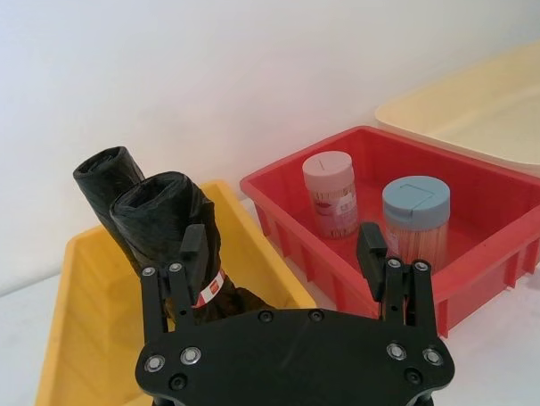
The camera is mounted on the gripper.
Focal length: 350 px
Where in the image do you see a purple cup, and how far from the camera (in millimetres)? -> purple cup not found
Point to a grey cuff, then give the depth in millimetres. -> grey cuff not visible
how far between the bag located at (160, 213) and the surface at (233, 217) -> 165 mm
